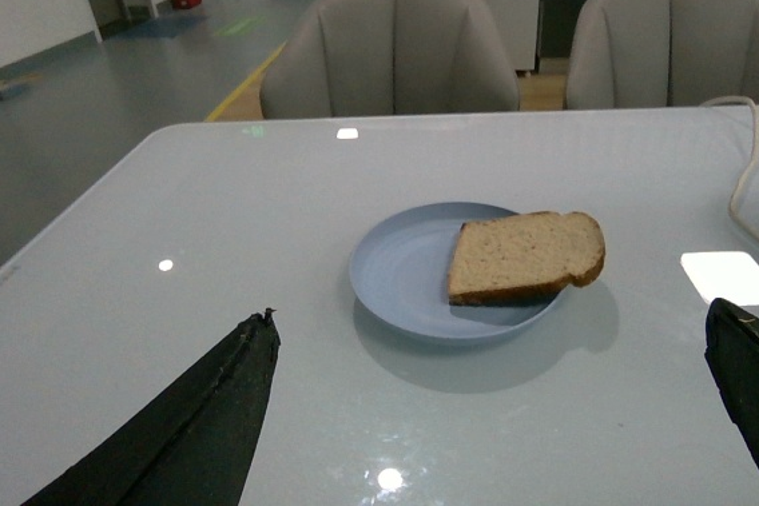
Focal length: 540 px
true width of the bread at pixel <521, 258>:
135 mm
measured distance the bread at pixel <521, 258> to the plate at pixel <402, 259>:
120 mm
distance from camera to the bread at pixel <521, 258>:
471 mm
